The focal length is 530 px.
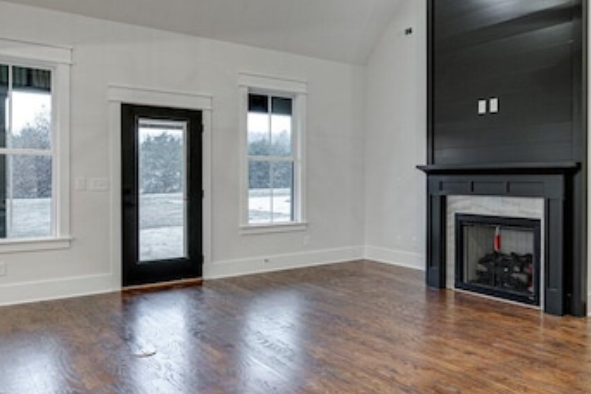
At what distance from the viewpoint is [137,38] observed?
20.9 ft

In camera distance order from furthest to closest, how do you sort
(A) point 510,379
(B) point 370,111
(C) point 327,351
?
(B) point 370,111 > (C) point 327,351 > (A) point 510,379

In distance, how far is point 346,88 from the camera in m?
7.85

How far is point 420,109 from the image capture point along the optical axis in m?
6.93

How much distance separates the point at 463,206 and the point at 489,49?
5.33 feet

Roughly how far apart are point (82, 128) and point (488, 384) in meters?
4.87

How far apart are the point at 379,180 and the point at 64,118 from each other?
4.03 m

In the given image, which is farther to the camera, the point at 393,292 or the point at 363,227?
the point at 363,227

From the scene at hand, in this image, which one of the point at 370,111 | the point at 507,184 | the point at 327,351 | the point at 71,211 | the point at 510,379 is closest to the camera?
the point at 510,379

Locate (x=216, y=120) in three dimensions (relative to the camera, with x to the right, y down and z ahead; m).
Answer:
(-0.93, -0.96, 6.82)

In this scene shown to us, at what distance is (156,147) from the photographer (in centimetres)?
652

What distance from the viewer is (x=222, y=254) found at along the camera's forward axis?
6885 millimetres

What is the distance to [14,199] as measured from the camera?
590cm

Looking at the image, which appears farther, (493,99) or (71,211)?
(71,211)

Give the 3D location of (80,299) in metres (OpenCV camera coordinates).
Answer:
(-2.13, 1.04, 5.86)

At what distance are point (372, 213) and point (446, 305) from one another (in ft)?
9.70

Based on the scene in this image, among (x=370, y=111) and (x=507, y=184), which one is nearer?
(x=507, y=184)

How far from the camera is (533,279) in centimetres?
472

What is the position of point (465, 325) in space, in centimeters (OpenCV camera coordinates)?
(142, 107, 430)

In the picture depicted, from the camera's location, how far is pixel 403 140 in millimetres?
7220

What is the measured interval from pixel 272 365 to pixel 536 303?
8.47 feet

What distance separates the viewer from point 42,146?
6003 millimetres

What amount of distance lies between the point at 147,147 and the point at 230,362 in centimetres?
344
